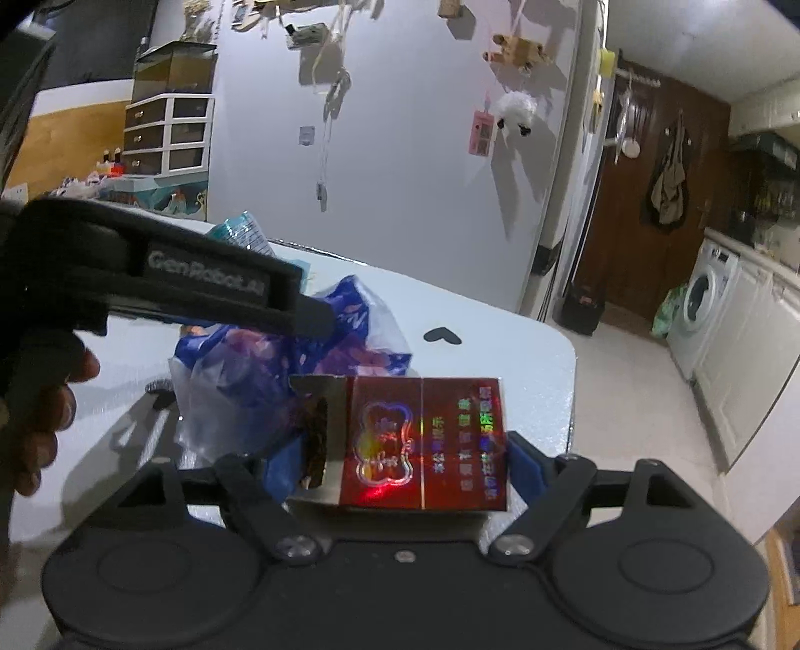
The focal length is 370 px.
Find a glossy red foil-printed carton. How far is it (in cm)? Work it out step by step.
Location: (426, 443)
Endpoints: (346, 443), (505, 445)
Apparent size = sqrt((505 - 346)**2 + (445 - 443)**2) = 159 px
True size ~ 5.3 cm
Distance from the camera = focal length * true size / apparent size = 370 * 5.3 / 159 = 12.3 cm
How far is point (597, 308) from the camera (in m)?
2.066
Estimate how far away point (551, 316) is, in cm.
226.5
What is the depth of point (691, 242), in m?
2.149
